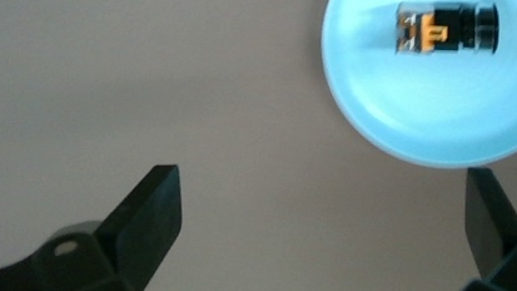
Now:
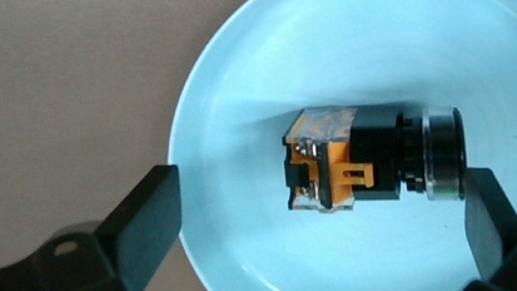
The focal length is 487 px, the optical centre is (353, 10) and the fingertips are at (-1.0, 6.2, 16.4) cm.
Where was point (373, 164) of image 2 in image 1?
[448, 27]
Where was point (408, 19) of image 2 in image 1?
out of view
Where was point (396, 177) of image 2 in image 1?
[458, 38]
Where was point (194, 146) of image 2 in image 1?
[335, 21]
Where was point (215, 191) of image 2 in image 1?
[347, 48]
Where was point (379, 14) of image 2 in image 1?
out of view
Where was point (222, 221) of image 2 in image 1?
[349, 67]
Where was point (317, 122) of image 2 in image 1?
[414, 5]
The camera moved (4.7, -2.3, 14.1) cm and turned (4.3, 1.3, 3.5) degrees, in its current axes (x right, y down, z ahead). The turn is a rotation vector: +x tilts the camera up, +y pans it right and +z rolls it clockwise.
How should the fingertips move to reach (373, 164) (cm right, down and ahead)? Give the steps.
Same point in image 1: (448, 27)
Lens distortion: small
Corrected for the turn = (448, 27) rotated by (-4.3, -1.3, -3.5) degrees = (439, 58)
Parallax in y = 58 - 164 = -106 px
Pixels from centre = 58 - 10 = 48 px
Depth = (focal length · move down - pixels from centre · move ahead) / parallax = (487 · (-2.3) - 48 · 14.1) / (-106) = (-1120.1 - 676.8) / (-106) = -1796.9 / (-106) = 17.0 cm
Right of the camera = (x - centre x) · depth / focal length = (373 - 353) · 17.0 / 487 = 0.7 cm
Down from the camera = (y - centre y) · depth / focal length = (164 - 10) · 17.0 / 487 = 5.4 cm
From the fingertips = (right, down, depth) - fingertips = (0.7, 5.4, 17.0) - (-1.0, 6.2, 16.4) = (1.7, -0.8, 0.6) cm
Would closing now pinch that exact spot? maybe
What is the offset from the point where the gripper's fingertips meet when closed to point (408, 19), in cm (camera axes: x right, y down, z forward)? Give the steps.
Same point in image 1: out of view, so can't triangulate
Estimated depth ≈ 20.1 cm
Right of the camera = (x - centre x) · depth / focal length = (408 - 353) · 20.1 / 487 = 2.3 cm
Down from the camera = (y - centre y) · depth / focal length = (19 - 10) · 20.1 / 487 = 0.4 cm
From the fingertips = (right, down, depth) - fingertips = (2.3, 0.4, 20.1) - (-1.0, 6.2, 16.4) = (3.3, -5.8, 3.7) cm
Would closing now pinch that exact spot? no
